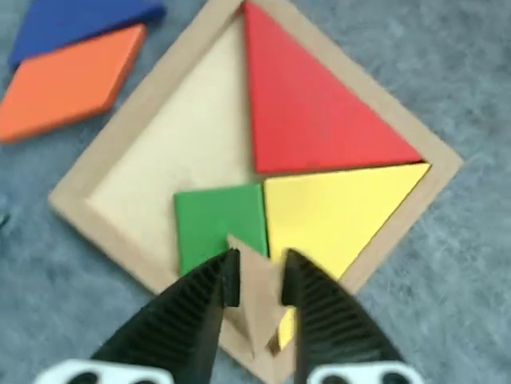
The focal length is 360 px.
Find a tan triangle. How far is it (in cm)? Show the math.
Location: (258, 316)
Edge pixels: (254, 355), (257, 252)
Size in the image = √((257 - 254)² + (355 - 252)²) = 103 px
Actual size ≈ 4.1 cm
Distance from the camera = focal length · actual size / size in the image = 360 · 4.1 / 103 = 14.3 cm
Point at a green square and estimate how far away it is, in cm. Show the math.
Location: (210, 214)
Edge pixels: (178, 234), (264, 223)
Size in the image = √((264 - 178)² + (234 - 223)²) = 87 px
Actual size ≈ 3.4 cm
Distance from the camera = focal length · actual size / size in the image = 360 · 3.4 / 87 = 14.1 cm
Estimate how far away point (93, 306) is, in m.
0.150
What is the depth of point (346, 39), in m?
0.152
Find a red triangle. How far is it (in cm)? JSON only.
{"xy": [311, 124], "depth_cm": 14.3}
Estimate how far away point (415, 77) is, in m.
0.154
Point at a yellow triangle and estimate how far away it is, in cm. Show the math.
Location: (323, 215)
Edge pixels: (345, 171), (354, 259)
Size in the image = √((354 - 345)² + (259 - 171)²) = 88 px
Actual size ≈ 3.5 cm
Distance from the camera = focal length · actual size / size in the image = 360 · 3.5 / 88 = 14.3 cm
